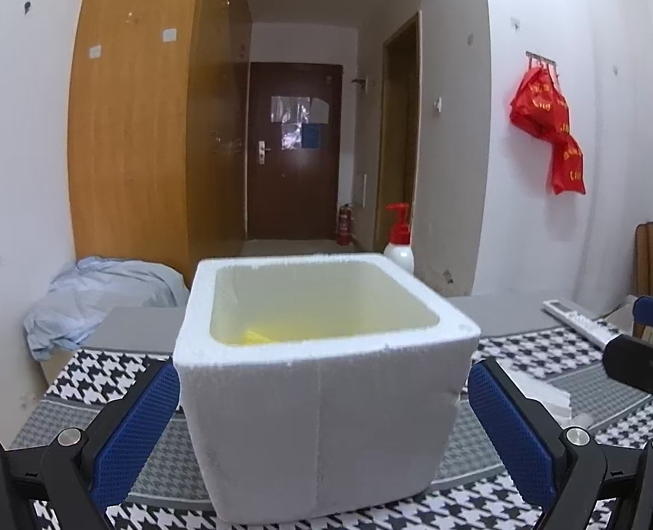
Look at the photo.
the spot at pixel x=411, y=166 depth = 238 cm
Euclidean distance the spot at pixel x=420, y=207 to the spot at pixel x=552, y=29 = 136 cm
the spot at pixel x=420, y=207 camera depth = 212 cm
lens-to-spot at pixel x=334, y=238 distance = 409 cm
